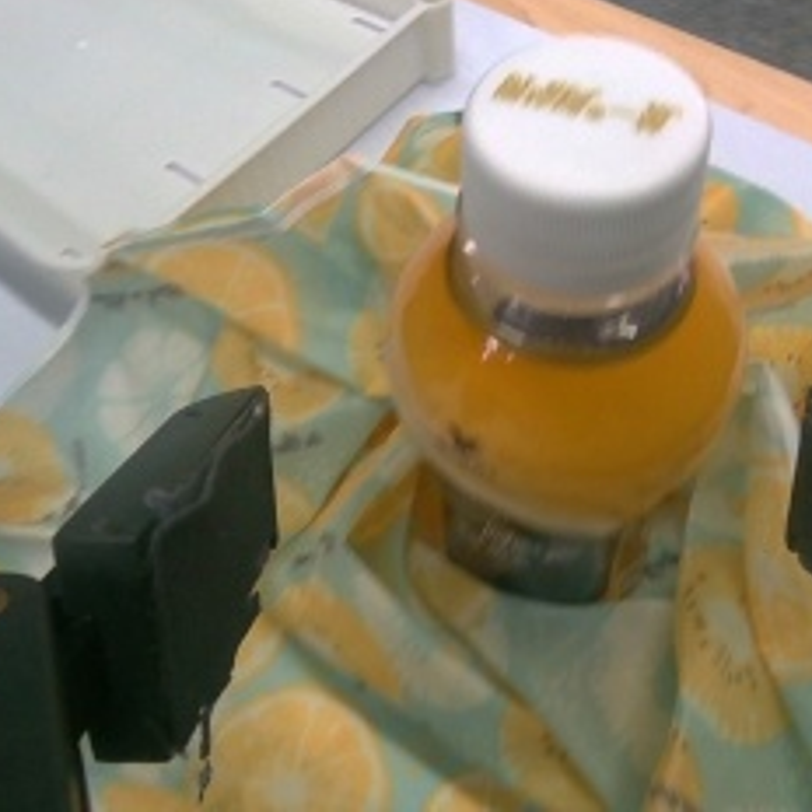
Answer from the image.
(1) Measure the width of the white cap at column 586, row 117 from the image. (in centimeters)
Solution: 2.8 cm
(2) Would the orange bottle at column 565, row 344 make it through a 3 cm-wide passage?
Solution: no
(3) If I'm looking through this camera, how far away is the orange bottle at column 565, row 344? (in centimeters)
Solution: 10.7 cm
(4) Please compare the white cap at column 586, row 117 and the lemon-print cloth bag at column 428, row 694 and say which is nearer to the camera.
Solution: the white cap
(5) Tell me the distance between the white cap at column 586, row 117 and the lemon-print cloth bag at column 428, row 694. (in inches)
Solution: 5.3 in
